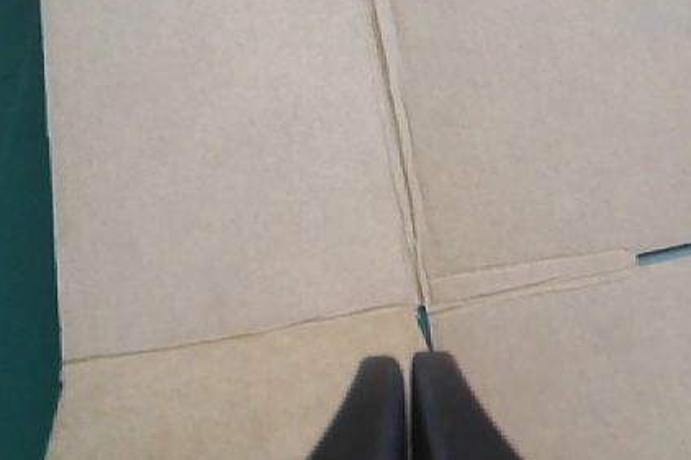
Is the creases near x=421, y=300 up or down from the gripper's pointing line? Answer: down
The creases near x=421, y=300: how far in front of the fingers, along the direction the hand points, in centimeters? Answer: 8.8
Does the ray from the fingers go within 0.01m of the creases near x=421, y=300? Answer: No.
